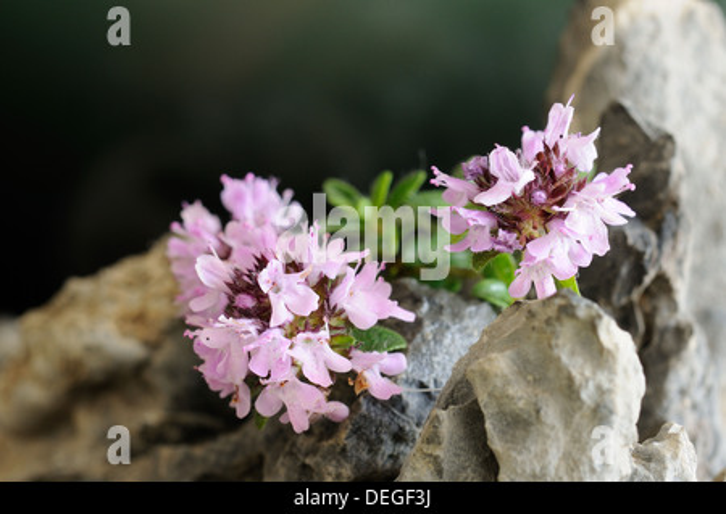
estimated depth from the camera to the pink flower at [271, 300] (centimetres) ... 11
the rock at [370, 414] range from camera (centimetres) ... 12
